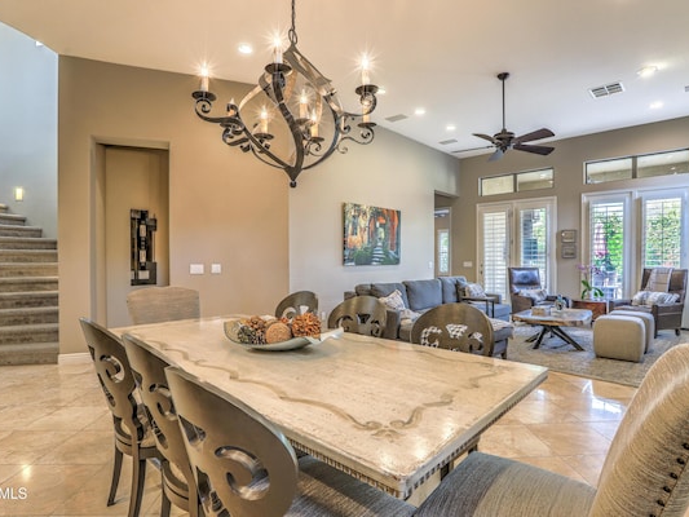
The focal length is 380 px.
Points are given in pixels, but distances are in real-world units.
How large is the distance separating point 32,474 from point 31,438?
1.84ft

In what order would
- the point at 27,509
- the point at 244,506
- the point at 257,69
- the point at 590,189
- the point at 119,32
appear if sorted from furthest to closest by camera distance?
the point at 590,189 > the point at 257,69 > the point at 119,32 > the point at 27,509 > the point at 244,506

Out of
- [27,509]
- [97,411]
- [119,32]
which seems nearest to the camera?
[27,509]

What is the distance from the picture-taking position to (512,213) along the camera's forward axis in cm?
793

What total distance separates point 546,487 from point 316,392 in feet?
2.55

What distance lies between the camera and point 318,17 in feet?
11.3

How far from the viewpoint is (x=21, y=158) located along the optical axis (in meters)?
6.27

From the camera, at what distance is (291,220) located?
17.2ft

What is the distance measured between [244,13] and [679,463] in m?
4.03

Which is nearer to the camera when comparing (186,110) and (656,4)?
(656,4)

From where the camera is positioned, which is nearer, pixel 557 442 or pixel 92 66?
pixel 557 442

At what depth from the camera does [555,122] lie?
6295 mm

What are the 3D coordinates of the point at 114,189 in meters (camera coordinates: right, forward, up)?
(-2.88, 4.86, 0.87)

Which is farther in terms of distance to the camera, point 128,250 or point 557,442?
point 128,250

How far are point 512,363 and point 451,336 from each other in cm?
39

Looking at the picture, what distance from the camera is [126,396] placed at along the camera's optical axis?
5.31 ft

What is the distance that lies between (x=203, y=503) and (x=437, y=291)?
5.51m

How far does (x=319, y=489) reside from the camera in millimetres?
1209

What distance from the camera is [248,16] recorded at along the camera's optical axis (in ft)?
11.3

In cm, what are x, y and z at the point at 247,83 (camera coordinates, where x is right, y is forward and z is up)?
(-123, 488, 223)

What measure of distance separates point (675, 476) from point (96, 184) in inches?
213

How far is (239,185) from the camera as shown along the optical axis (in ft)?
16.0

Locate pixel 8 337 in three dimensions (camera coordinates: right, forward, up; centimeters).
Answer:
(-397, 461, -94)
